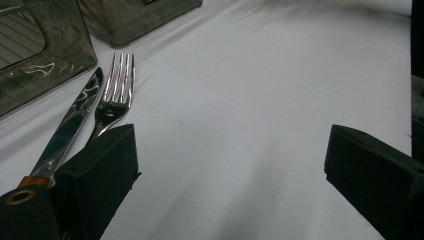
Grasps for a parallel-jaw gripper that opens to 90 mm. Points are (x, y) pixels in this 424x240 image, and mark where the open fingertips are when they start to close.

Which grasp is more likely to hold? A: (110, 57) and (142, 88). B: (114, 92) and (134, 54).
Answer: B

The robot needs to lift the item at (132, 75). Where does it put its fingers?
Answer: [[115, 86], [130, 58]]

